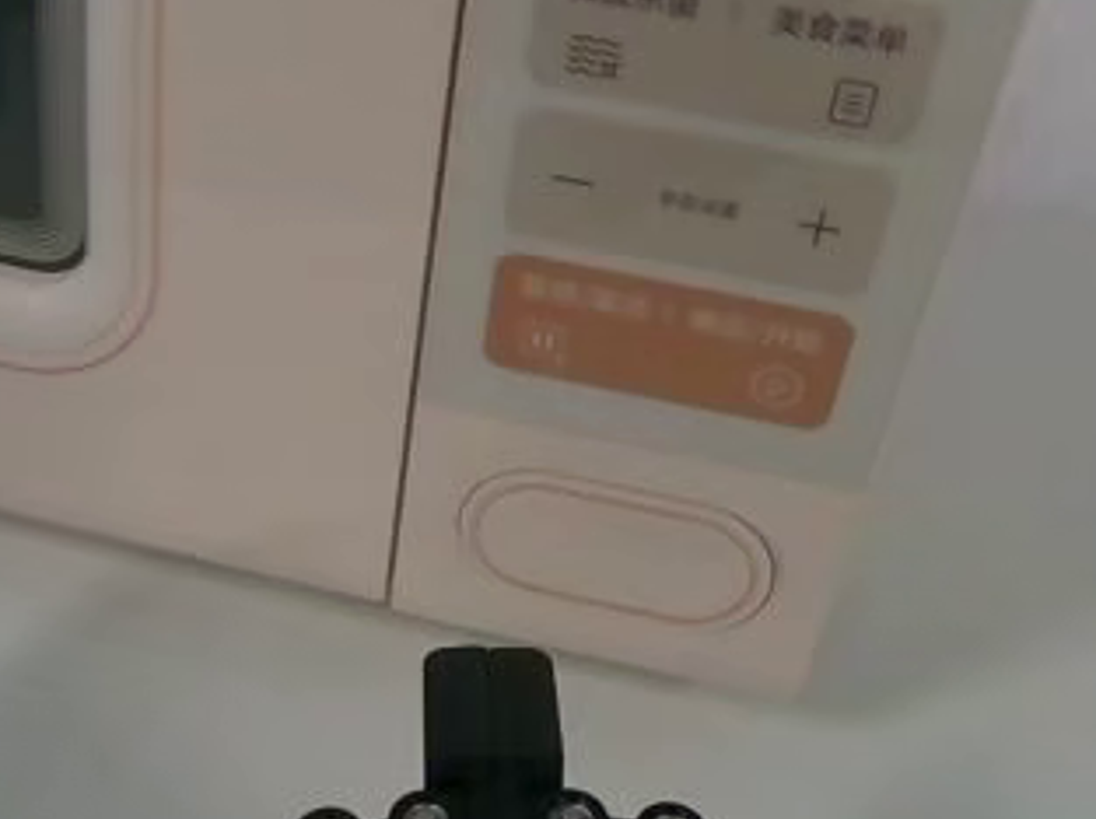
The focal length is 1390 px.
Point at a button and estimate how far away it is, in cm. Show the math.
Pixel: (604, 547)
Endpoints: (462, 515), (773, 584)
Size in pixels = sqrt((773 - 462)**2 + (584 - 515)**2) = 319 px
True size ~ 5.7 cm
Distance from the camera = focal length * true size / size in pixels = 1390 * 5.7 / 319 = 24.8 cm
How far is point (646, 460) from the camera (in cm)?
23.8
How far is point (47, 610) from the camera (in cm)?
27.6
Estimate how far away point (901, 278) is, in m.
0.21
